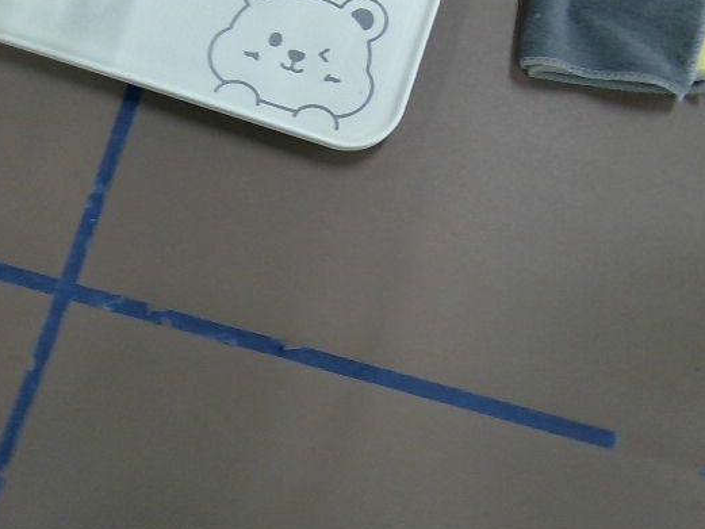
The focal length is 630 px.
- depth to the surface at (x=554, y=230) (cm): 37.3
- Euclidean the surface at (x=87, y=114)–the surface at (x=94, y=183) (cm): 4.3
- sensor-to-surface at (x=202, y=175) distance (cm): 36.7
